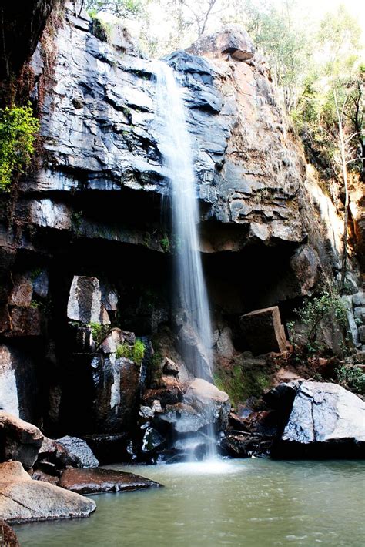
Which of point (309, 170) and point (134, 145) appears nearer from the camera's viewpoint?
point (134, 145)

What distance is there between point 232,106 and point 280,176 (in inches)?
117

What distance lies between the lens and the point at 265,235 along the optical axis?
1454 cm

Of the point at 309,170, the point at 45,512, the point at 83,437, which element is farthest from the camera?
the point at 309,170

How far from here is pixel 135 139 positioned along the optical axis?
1249cm

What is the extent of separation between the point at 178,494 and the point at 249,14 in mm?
24132

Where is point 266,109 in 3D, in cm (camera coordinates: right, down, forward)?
(321, -623, 1717)

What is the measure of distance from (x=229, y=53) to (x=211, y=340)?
1082 cm

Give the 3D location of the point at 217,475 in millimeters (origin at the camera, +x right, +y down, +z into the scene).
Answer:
(650, 3749, 8367)

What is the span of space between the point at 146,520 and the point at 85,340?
5.68 m

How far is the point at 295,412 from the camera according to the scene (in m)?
10.3

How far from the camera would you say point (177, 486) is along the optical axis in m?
7.46

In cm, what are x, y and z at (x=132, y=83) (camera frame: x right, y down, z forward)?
(-147, -560, 1332)

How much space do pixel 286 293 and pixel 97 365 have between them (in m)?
7.80

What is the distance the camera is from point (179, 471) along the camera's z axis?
8961mm

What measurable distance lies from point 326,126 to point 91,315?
1459cm

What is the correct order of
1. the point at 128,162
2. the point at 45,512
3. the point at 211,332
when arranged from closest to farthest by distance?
the point at 45,512, the point at 128,162, the point at 211,332

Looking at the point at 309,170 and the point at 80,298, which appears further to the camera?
the point at 309,170

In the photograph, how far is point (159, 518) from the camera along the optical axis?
561 cm

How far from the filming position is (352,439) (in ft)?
30.9

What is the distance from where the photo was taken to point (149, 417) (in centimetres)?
1045

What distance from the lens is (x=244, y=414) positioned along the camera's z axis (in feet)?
43.8
